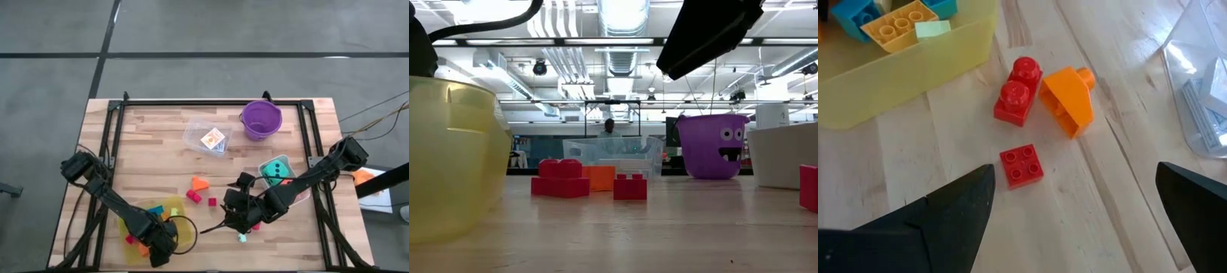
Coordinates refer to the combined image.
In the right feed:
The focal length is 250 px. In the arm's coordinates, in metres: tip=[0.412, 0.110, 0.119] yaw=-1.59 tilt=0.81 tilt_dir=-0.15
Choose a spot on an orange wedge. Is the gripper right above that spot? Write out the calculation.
Orange wedge: pixel (1067, 102)
Going straight down, the gripper lands at: (1050, 216)
Gap right in the image ≈ 0.011 m
Gap up in the image ≈ 0.102 m
Image right, in the arm's axes = (cos(yaw), sin(yaw)) = (cos(-1.59), sin(-1.59)) = (-0.019, -1.000)
Image up, in the arm's axes = (-sin(yaw), cos(yaw)) = (1.000, -0.019)
Move = gap right × image right + gap up × image up = 0.011 × (-0.019, -1.000) + 0.102 × (1.000, -0.019) = (0.102, -0.013) m
Goal = tip + move = (0.412, 0.110) + (0.102, -0.013) = (0.514, 0.097) m
Length of the move = √(0.102² + (-0.013)²) = 0.103 m
Lined up (within 0.02 m)? 0.103 ≥ 0.02, so no
